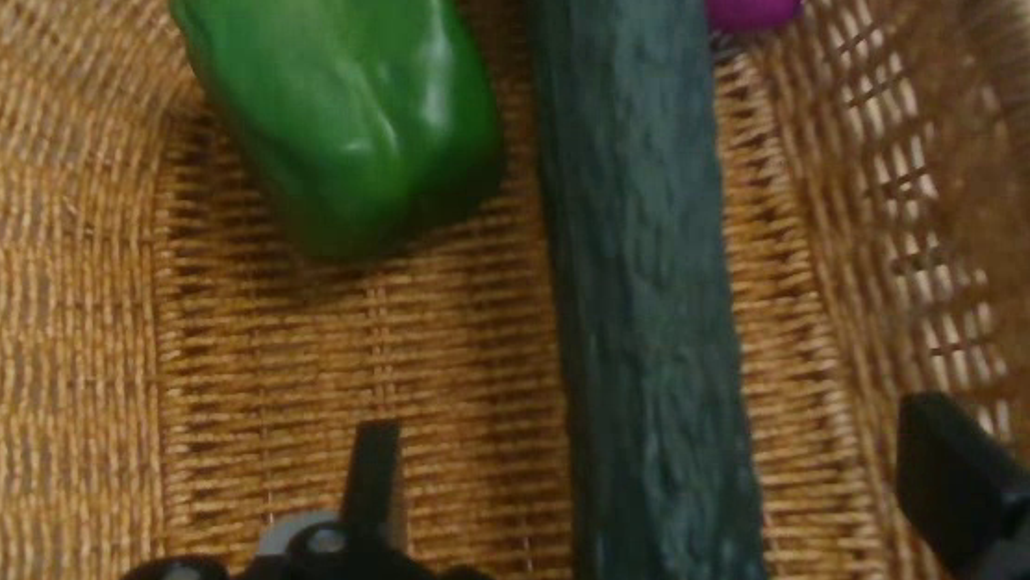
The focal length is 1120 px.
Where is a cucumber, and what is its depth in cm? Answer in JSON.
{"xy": [641, 273], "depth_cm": 20.5}
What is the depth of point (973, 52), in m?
0.243
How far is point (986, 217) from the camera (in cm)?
24.6
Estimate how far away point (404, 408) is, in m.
0.284
